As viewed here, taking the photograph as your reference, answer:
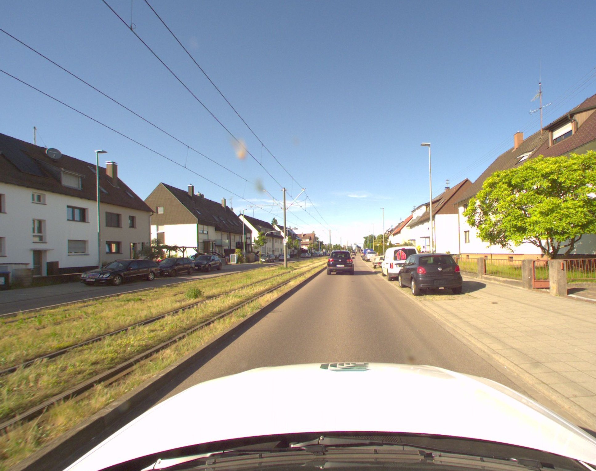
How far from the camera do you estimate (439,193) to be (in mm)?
49717

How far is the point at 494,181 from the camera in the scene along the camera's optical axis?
11118mm

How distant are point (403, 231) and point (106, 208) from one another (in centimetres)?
5569

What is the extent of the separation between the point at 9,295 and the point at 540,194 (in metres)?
24.1

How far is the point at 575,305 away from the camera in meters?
6.07

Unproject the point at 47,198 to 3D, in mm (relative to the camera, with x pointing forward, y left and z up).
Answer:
(26036, 18733, 2686)

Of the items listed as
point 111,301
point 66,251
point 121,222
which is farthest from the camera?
point 121,222

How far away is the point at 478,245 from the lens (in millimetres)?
25060

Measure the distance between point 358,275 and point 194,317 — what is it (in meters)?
13.8

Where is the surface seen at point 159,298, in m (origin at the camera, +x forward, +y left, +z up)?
(11.64, 4.90, -2.29)

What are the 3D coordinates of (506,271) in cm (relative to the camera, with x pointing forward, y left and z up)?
(1234, -955, -160)

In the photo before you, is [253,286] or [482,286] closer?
[482,286]

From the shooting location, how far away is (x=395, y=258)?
14931 millimetres

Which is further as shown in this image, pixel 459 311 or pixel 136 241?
pixel 136 241

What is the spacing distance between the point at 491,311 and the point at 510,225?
6.19 m

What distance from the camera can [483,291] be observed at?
9.18 metres

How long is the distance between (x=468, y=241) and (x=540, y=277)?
2042 cm

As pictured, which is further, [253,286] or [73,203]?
[73,203]

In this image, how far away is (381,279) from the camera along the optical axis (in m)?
16.9

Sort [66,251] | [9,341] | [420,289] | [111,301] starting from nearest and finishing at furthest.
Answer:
[9,341]
[420,289]
[111,301]
[66,251]

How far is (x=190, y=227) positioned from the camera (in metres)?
48.1

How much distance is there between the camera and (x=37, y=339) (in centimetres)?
628

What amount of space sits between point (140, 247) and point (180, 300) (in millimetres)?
28080
